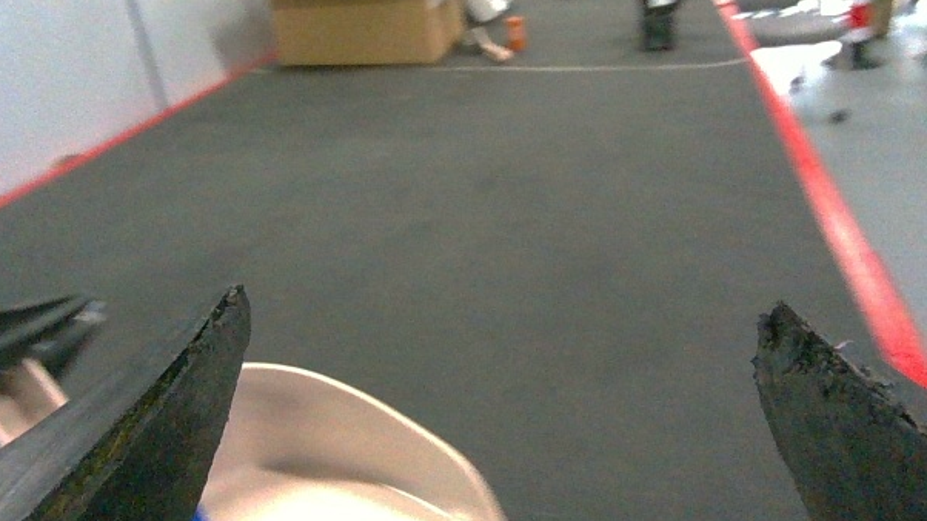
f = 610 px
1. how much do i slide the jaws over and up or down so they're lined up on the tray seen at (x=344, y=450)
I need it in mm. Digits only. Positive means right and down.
-61, 194
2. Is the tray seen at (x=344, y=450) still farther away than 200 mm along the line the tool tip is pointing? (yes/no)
No
